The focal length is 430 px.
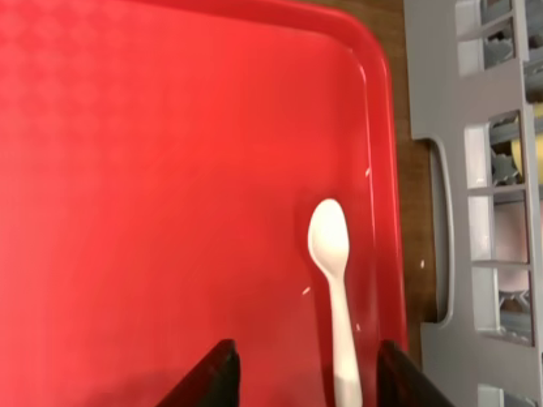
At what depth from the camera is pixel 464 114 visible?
0.297 meters

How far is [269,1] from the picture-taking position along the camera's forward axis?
0.943ft

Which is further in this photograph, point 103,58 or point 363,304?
point 363,304

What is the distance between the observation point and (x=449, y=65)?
12.18 inches

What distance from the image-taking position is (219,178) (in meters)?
0.280

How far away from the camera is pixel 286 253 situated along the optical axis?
293 mm

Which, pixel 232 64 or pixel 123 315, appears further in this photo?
pixel 232 64

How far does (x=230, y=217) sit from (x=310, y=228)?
0.055 m

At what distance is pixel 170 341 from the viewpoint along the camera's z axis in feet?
0.857

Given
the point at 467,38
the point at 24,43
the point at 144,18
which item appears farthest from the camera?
the point at 467,38

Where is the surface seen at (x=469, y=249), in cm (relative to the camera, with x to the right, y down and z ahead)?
(14.3, 3.4, 29.3)

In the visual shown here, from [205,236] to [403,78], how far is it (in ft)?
0.691

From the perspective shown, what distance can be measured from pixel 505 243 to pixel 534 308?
0.158ft

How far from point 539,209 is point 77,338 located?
28.7 cm

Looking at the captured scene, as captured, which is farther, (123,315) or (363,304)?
(363,304)

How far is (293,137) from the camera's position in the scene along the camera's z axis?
0.301 m

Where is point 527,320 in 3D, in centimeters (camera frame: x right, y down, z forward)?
(16.9, 7.7, 26.1)

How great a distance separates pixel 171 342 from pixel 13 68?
17.7 centimetres

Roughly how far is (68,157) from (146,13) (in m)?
0.101

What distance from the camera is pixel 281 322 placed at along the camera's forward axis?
287mm

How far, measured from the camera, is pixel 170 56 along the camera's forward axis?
27.5cm

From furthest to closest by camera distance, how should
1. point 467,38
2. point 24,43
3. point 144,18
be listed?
1. point 467,38
2. point 144,18
3. point 24,43

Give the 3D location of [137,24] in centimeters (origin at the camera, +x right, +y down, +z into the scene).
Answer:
(-8.1, -11.0, 26.9)
